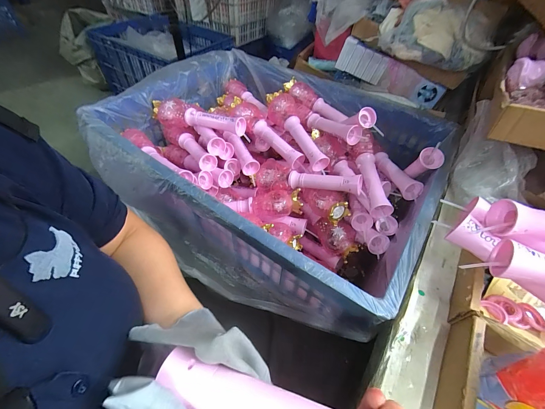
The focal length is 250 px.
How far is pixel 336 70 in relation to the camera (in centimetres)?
86.9

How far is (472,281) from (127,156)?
655 mm

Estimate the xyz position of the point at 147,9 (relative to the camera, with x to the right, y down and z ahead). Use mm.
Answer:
(-924, -1442, 1827)

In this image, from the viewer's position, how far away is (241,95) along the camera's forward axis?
87.2 cm

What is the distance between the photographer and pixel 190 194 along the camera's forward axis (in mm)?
464

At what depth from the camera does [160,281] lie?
12.05 inches

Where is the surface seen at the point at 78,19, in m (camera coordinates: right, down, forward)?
(-1.280, -1.219, 1.633)

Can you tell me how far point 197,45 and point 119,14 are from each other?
0.86 m

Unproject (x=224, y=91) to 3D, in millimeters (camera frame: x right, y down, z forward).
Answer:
(-176, -412, 905)

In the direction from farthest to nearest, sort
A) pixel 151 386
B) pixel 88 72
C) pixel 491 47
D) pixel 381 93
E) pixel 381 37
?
1. pixel 88 72
2. pixel 381 93
3. pixel 381 37
4. pixel 491 47
5. pixel 151 386

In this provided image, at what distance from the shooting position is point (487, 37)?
589 millimetres

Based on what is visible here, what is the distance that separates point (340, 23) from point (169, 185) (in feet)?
2.35

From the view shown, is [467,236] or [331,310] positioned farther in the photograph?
[331,310]

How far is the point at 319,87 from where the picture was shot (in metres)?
0.81

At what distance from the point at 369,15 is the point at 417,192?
0.54m

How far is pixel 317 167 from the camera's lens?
0.66m

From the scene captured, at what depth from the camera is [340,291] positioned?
1.168 ft

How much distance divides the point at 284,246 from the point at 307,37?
1642 millimetres

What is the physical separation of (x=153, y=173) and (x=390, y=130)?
0.68m

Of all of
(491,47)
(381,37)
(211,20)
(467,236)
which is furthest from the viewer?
(211,20)

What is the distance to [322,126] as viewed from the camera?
710 millimetres

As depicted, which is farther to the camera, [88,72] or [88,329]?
[88,72]
